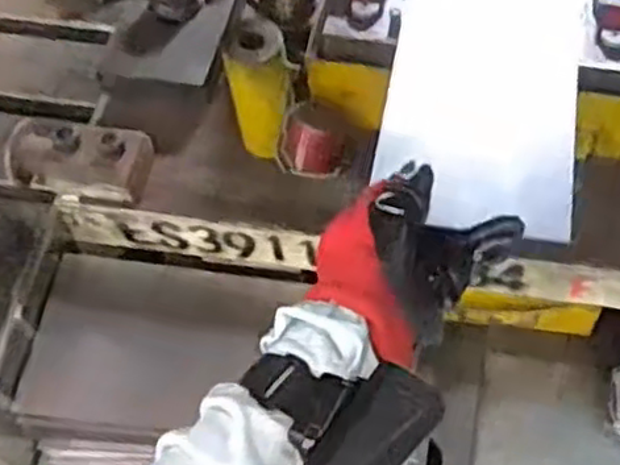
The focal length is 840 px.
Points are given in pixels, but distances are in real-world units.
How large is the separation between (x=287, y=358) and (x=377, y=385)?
5.2cm

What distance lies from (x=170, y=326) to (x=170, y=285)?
0.097 ft

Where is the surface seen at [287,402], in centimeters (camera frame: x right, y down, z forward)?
(-0.9, 7.6, 37.7)

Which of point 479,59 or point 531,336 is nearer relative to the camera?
point 479,59

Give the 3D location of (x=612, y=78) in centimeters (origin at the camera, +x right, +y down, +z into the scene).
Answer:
(20.2, -10.3, 53.7)

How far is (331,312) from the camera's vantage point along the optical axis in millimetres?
398

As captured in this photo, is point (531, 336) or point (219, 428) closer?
point (219, 428)

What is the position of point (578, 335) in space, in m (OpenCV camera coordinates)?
(0.214, 0.082, 0.642)

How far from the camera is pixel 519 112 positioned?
0.527 metres

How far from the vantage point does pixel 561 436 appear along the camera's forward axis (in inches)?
24.55

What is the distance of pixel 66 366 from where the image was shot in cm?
60.0

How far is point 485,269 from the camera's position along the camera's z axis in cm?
58.1

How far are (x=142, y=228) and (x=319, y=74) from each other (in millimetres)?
167

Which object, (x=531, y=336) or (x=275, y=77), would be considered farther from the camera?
(x=531, y=336)

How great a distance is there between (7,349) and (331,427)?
0.299 m

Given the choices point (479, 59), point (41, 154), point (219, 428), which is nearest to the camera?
point (219, 428)

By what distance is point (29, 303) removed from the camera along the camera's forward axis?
23.77 inches

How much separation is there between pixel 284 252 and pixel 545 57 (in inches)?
9.01

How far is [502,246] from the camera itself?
0.462 metres

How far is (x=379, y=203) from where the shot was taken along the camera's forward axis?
441 mm

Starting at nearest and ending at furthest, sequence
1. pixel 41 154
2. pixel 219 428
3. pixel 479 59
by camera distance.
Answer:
1. pixel 219 428
2. pixel 479 59
3. pixel 41 154

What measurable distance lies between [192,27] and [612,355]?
418mm

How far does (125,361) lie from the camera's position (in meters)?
0.612
